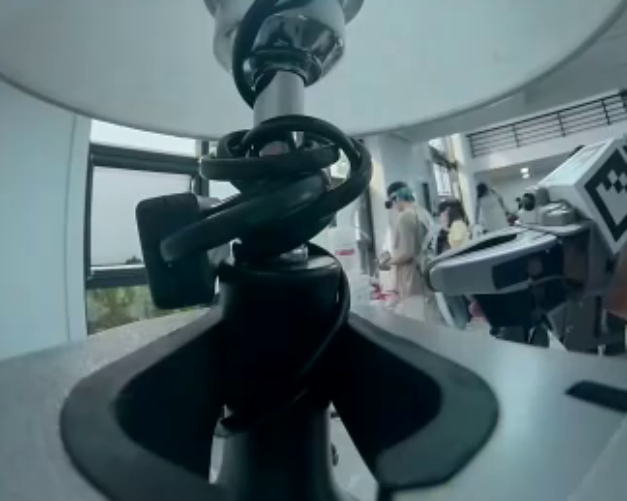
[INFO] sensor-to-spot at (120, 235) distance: 181.7 cm
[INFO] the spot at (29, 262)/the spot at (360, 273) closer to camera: the spot at (29, 262)
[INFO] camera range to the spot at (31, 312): 114.9 cm
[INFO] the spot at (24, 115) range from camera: 99.6 cm
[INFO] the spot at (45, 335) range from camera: 121.1 cm
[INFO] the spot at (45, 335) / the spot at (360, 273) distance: 269.4 cm
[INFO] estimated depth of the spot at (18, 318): 109.2 cm
